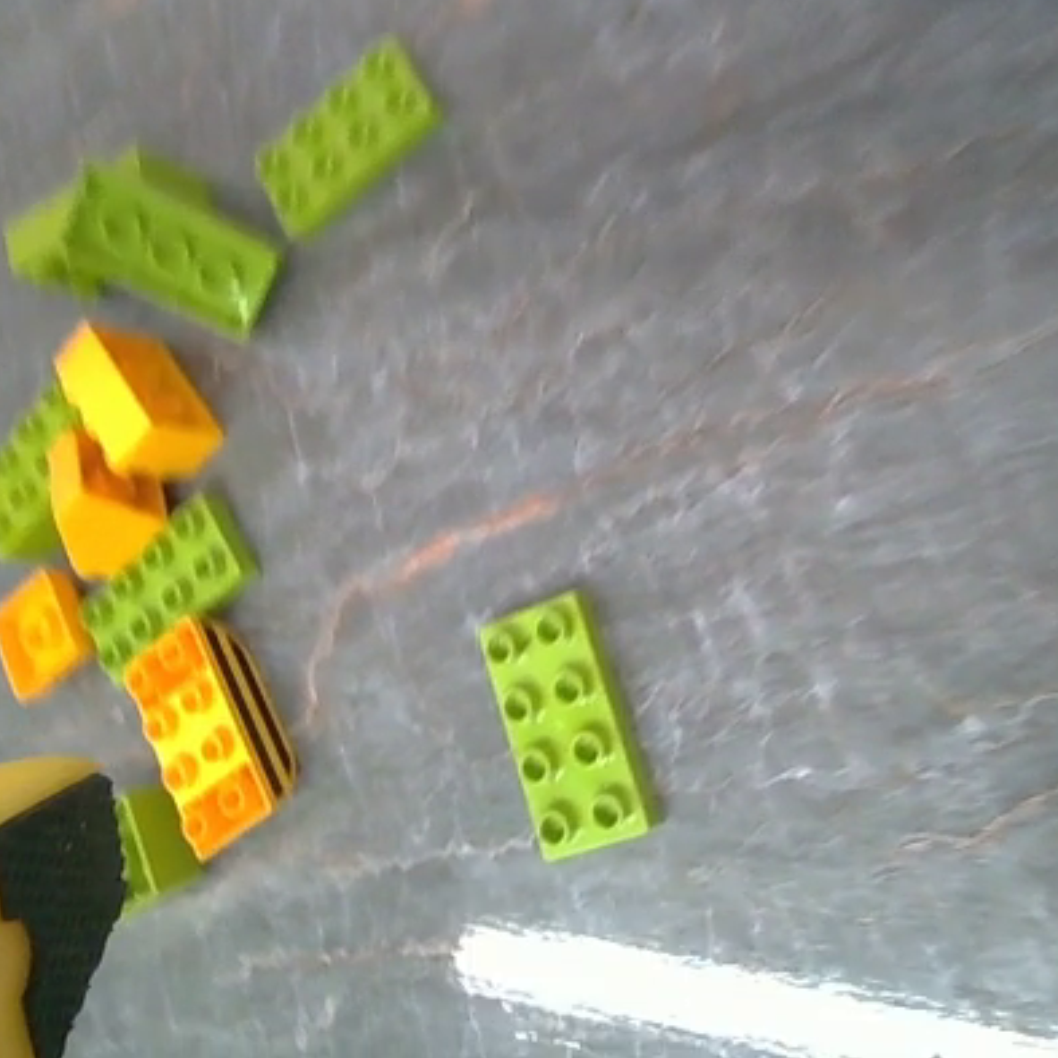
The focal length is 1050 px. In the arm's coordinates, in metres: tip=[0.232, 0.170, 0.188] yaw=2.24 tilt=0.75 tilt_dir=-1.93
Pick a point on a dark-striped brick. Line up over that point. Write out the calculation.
Dark-striped brick: pixel (248, 715)
Going straight down, the gripper lands at: (935, 668)
Error right in the picture ≈ -0.199 m
Error up in the picture ≈ -0.018 m
Picture right, in the arm's axes = (cos(yaw), sin(yaw)) = (cos(2.24), sin(2.24)) = (-0.620, 0.784)
Picture up, in the arm's axes = (-sin(yaw), cos(yaw)) = (-0.784, -0.620)
Move = error right * picture right + error up * picture up = -0.199 * (-0.620, 0.784) + (-0.018) * (-0.784, -0.620) = (0.137, -0.145) m
New position = tip + move = (0.232, 0.170) + (0.137, -0.145) = (0.369, 0.025) m
Length of the move = sqrt(0.137^2 + (-0.145)^2) = 0.199 m
Lined up before moving (within 0.02 m)? 0.199 >= 0.02, so no
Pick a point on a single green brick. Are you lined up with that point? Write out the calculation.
Single green brick: pixel (570, 723)
Going straight down, the gripper lands at: (935, 668)
Error right in the picture ≈ -0.091 m
Error up in the picture ≈ -0.016 m
Picture right, in the arm's axes = (cos(yaw), sin(yaw)) = (cos(2.24), sin(2.24)) = (-0.620, 0.784)
Picture up, in the arm's axes = (-sin(yaw), cos(yaw)) = (-0.784, -0.620)
Move = error right * picture right + error up * picture up = -0.091 * (-0.620, 0.784) + (-0.016) * (-0.784, -0.620) = (0.069, -0.061) m
New position = tip + move = (0.232, 0.170) + (0.069, -0.061) = (0.301, 0.109) m
Length of the move = sqrt(0.069^2 + (-0.061)^2) = 0.092 m
Lined up (within 0.02 m)? 0.092 >= 0.02, so no
